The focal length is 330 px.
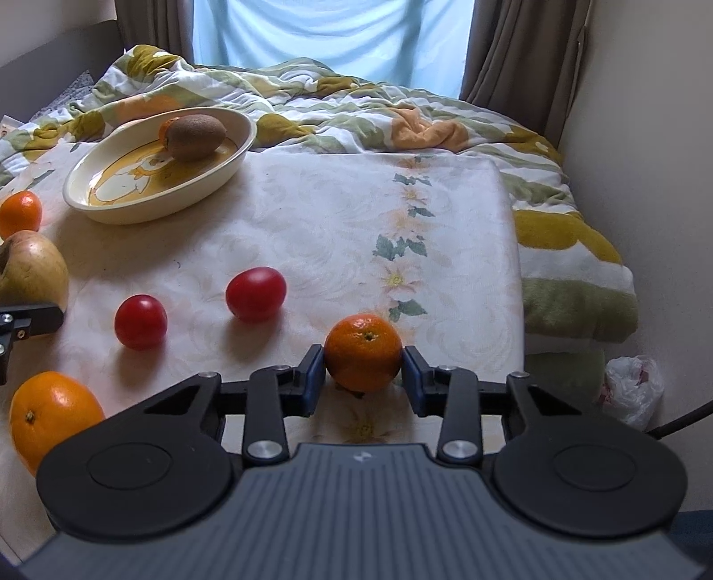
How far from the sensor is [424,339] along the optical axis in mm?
178

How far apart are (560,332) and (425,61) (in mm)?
1285

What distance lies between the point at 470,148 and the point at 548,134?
1.939ft

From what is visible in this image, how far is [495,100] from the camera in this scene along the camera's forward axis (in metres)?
1.10

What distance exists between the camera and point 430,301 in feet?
0.64

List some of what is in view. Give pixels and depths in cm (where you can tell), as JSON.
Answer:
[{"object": "small mandarin", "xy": [363, 357], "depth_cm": 12.4}, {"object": "plastic bag", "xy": [633, 388], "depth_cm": 42.1}, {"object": "wall", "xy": [646, 134]}]

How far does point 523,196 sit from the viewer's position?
633 mm

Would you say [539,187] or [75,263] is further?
[539,187]

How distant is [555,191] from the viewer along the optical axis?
0.64 m

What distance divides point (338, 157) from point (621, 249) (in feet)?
2.39

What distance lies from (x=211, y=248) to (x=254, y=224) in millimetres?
37

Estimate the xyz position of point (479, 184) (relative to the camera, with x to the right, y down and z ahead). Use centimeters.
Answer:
(10.8, -8.1, 28.2)

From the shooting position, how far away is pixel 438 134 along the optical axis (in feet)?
2.47

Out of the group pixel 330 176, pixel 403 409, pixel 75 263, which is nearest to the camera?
pixel 403 409

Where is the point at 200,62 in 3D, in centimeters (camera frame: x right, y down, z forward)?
(-79.3, -105.0, 126.6)

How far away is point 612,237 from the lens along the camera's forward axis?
0.67m

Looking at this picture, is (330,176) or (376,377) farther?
(330,176)

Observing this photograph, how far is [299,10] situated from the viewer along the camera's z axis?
43.23 inches
